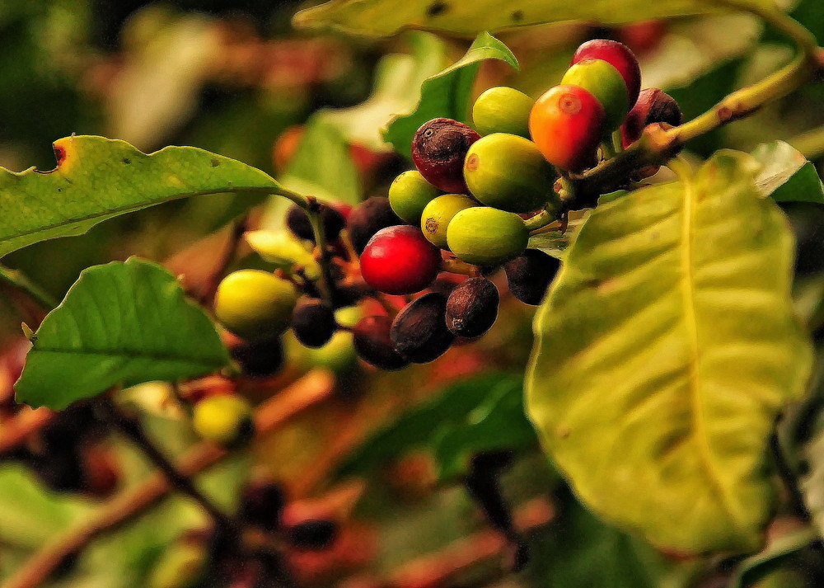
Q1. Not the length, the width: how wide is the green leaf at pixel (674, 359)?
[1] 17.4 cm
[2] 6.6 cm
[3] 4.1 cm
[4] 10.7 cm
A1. [3]

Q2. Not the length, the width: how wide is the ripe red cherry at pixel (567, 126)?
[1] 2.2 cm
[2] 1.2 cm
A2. [2]

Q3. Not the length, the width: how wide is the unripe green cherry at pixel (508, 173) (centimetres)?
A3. 1.3 cm

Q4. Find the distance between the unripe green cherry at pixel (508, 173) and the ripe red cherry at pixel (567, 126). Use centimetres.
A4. 1.4 cm

